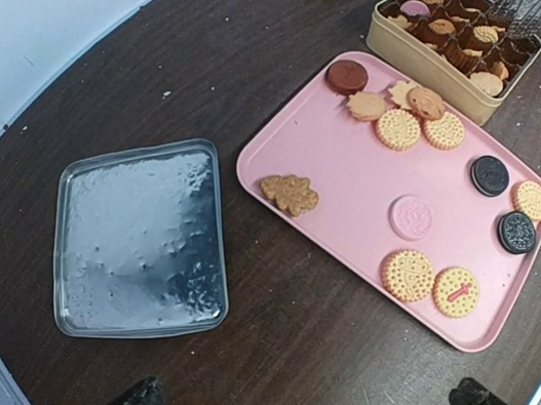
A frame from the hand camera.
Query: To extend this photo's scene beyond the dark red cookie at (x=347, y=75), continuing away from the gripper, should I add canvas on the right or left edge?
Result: Right
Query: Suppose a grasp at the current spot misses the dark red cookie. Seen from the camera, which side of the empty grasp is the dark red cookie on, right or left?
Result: Right
